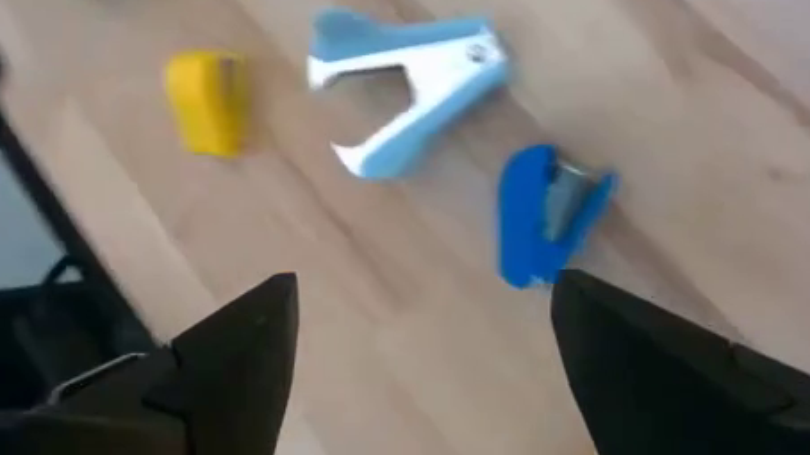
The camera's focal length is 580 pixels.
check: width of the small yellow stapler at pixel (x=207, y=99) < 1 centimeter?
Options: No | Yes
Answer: No
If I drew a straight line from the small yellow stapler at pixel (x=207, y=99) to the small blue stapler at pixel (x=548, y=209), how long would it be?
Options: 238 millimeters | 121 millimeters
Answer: 121 millimeters
